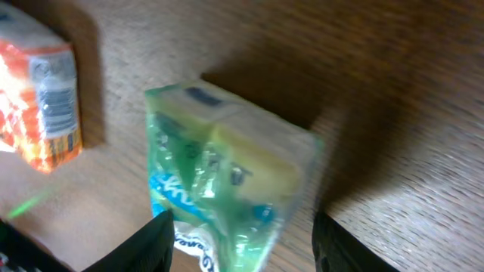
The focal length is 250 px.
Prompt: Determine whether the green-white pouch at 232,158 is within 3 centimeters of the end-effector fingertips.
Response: No

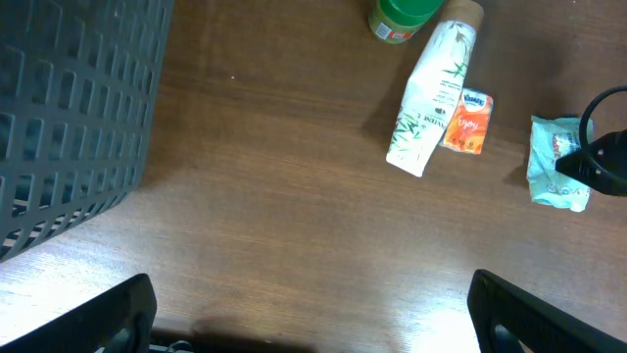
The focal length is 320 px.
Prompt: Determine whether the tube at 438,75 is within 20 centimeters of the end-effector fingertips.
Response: No

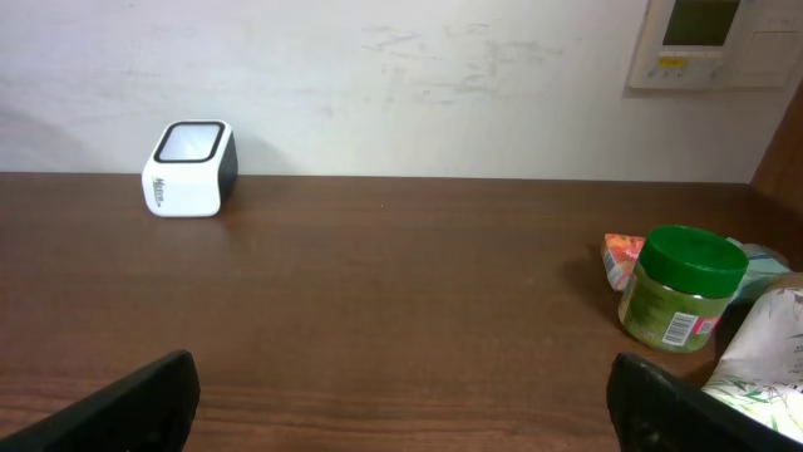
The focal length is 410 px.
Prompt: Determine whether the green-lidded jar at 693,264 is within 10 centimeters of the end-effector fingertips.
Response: No

